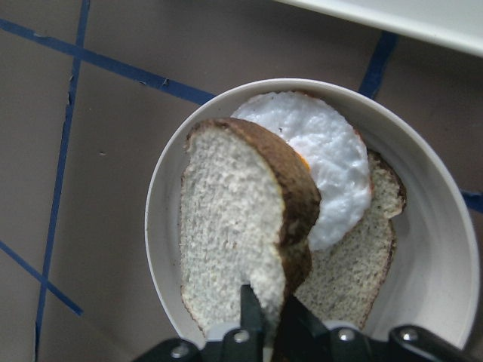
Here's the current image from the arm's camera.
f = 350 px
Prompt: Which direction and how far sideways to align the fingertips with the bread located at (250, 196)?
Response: Left by 0.9 cm.

